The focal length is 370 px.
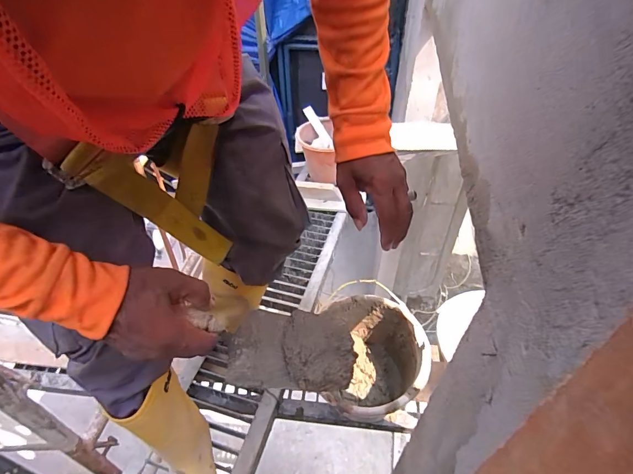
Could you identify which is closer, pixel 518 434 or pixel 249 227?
pixel 518 434

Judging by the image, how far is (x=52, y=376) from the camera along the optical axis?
0.987 metres

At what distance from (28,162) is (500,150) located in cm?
57.3

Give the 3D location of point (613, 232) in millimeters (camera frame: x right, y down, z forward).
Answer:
(198, -3, 246)

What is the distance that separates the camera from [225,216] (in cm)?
62.2

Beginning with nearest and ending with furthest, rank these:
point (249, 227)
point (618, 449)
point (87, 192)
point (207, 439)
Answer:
point (618, 449) → point (87, 192) → point (249, 227) → point (207, 439)

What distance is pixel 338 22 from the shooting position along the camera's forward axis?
0.433m

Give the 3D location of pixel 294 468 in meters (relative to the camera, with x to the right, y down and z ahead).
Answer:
(-0.146, 1.553, 2.466)

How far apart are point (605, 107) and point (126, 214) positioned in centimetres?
53.0

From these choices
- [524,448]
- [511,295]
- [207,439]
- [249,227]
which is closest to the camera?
[524,448]

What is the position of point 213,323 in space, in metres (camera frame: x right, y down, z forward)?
(-0.113, 0.094, 0.401)

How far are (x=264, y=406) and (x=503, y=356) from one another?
2.118 feet

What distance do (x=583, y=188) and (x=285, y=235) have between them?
46.8cm

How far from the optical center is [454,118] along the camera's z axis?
78.5 centimetres

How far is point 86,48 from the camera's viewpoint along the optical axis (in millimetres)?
220

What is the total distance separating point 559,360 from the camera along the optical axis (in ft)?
0.951

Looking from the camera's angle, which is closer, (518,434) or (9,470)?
(518,434)

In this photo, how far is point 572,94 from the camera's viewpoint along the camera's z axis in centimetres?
32.0

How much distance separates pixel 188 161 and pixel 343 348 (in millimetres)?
359

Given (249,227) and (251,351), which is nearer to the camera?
(251,351)

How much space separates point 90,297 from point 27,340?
3.525ft

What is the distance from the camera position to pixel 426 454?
2.271 ft

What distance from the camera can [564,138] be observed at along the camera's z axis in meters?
0.321
